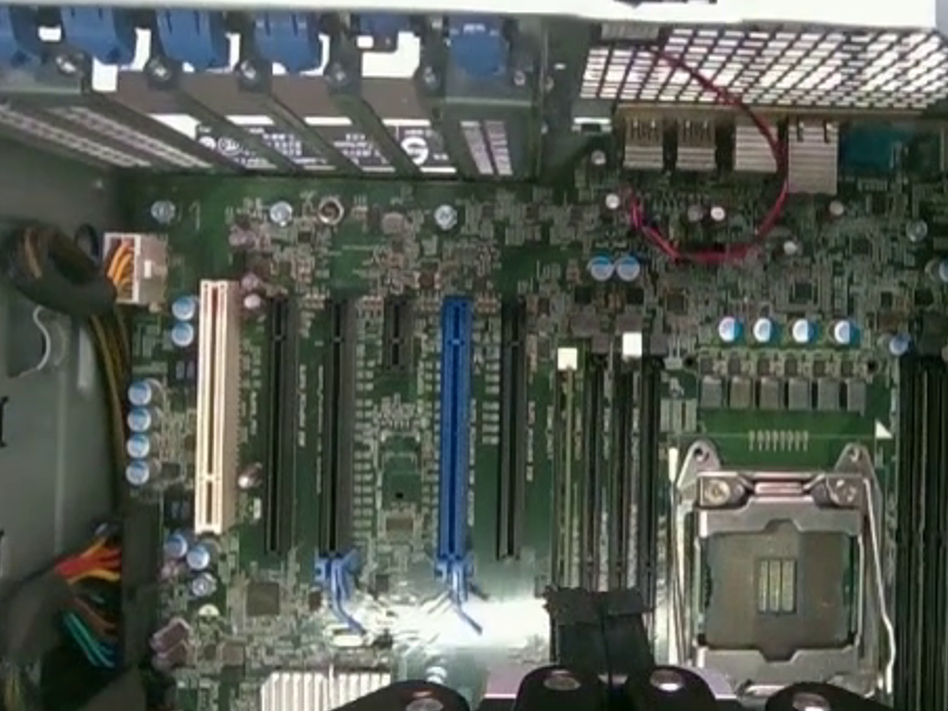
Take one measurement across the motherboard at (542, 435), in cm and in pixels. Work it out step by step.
Real size ≈ 27.4 cm
Endpoints: (130, 480), (898, 398)
Apparent size = √((898 − 130)² + (480 − 398)²) = 772 px
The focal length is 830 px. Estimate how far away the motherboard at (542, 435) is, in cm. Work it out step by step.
Distance from the camera = focal length × real size ÷ apparent size = 830 × 27.4 ÷ 772 = 29.5 cm
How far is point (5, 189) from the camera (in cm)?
23.3
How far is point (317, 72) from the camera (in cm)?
18.7
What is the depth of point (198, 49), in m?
0.176
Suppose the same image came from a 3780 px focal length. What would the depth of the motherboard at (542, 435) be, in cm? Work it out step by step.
Distance from the camera = focal length × real size ÷ apparent size = 3780 × 27.4 ÷ 772 = 134.2 cm
